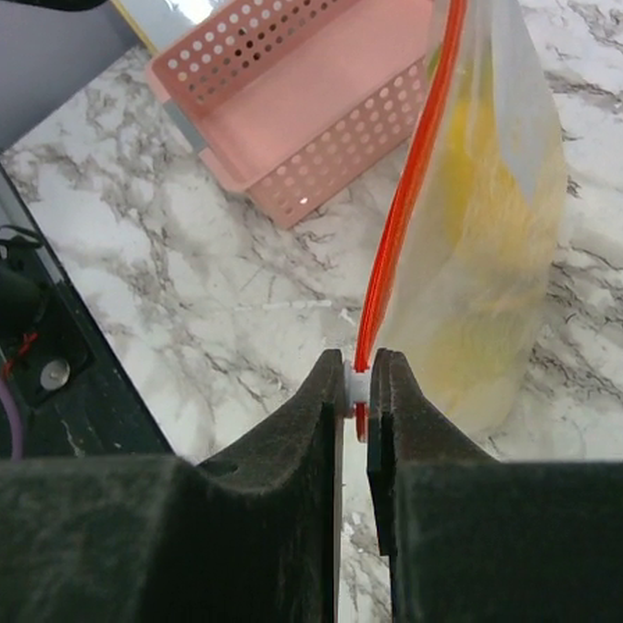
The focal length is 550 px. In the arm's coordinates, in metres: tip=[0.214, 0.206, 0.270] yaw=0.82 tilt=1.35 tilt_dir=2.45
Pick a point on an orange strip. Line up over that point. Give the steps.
Orange strip: at (380, 285)
Going straight down, the gripper lands at: (362, 359)
Error right in the image ≈ 0.004 m
Error up in the image ≈ 0.023 m
Image right, in the arm's axes = (cos(yaw), sin(yaw)) = (cos(0.82), sin(0.82)) = (0.682, 0.731)
Image up, in the arm's axes = (-sin(yaw), cos(yaw)) = (-0.731, 0.682)
Move = error right × image right + error up × image up = 0.004 × (0.682, 0.731) + 0.023 × (-0.731, 0.682) = (-0.014, 0.019) m
Target = tip + move = (0.214, 0.206) + (-0.014, 0.019) = (0.200, 0.225) m
Distance to move = √((-0.014)² + 0.019²) = 0.024 m
Already lined up (within 0.02 m)? 0.024 ≥ 0.02, so no
